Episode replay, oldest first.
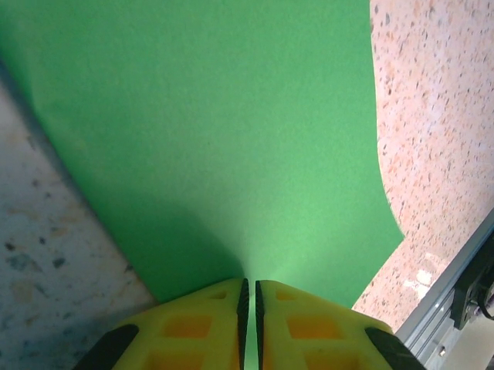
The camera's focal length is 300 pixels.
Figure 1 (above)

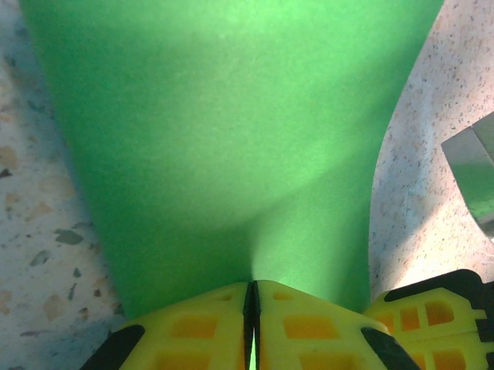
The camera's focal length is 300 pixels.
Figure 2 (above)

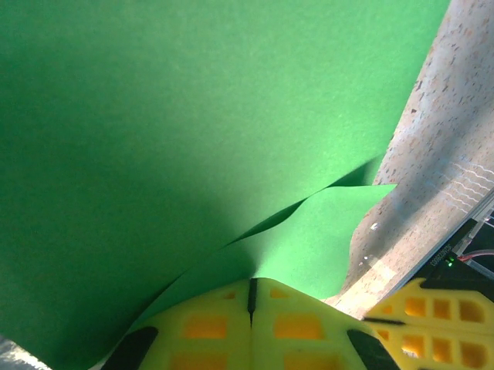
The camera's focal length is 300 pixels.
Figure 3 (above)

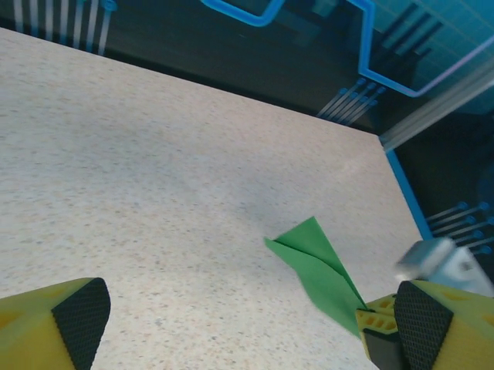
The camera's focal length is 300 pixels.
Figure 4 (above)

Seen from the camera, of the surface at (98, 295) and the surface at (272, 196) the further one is the surface at (272, 196).
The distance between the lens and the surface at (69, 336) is 0.075 m.
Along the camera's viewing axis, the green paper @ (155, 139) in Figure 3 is 0.049 m out.
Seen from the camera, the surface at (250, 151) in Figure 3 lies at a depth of 0.065 m.
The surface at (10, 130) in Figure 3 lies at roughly 0.036 m from the camera.
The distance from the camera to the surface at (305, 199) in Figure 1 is 0.103 m.
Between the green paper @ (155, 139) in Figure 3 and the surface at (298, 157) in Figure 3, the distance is 0.039 m.
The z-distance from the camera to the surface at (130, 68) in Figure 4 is 0.511 m.
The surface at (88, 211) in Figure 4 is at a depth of 0.370 m.
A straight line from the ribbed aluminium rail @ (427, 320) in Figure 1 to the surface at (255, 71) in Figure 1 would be 0.275 m long.
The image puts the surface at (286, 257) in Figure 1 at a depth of 0.106 m.
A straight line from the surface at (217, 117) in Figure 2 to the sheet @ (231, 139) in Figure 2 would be 0.007 m long.
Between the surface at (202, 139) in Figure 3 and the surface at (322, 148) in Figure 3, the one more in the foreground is the surface at (202, 139) in Figure 3.
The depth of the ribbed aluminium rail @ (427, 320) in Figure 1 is 0.253 m.
